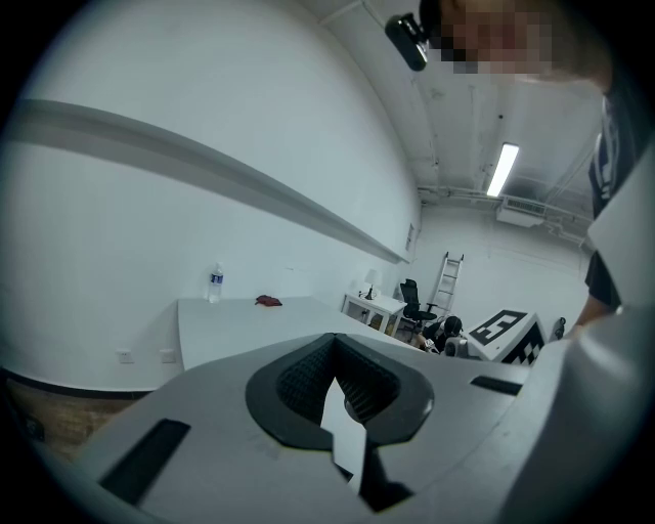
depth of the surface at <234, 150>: 0.50 metres
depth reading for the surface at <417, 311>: 2.48 metres
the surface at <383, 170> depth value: 1.51 metres
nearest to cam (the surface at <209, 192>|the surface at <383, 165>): the surface at <209, 192>
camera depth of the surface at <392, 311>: 1.37 metres
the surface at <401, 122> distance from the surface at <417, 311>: 2.93 metres
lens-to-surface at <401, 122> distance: 1.44 metres
